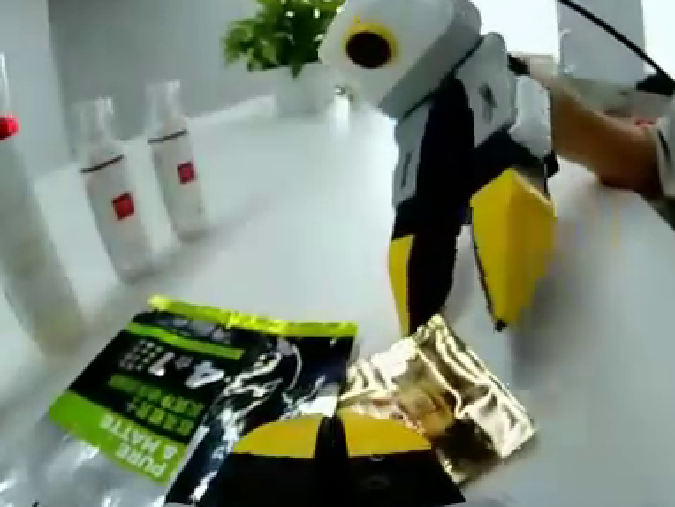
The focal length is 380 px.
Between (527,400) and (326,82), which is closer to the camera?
(527,400)

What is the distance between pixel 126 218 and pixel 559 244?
0.925ft

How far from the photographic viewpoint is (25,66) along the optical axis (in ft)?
5.485

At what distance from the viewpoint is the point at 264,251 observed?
250 millimetres

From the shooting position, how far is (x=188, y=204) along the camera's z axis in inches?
10.52

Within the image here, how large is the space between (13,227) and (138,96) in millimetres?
3106

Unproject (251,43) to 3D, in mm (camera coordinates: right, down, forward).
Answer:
(-221, -550, 853)

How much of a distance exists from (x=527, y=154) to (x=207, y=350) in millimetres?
153

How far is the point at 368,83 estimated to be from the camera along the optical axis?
7.20 inches

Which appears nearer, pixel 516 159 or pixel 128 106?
pixel 516 159

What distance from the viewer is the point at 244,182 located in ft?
1.324

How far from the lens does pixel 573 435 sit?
102 mm

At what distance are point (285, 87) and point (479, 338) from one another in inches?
32.63

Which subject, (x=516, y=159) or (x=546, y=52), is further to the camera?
(x=546, y=52)

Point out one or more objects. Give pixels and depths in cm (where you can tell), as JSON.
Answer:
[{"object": "white table", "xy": [659, 382]}, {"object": "green-and-black sachet", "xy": [172, 408], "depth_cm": 12.7}]

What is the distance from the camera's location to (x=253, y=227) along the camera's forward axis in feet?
0.946

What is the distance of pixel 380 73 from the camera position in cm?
17.5

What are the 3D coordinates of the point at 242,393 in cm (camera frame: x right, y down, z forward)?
(-3.6, 5.4, 13.5)
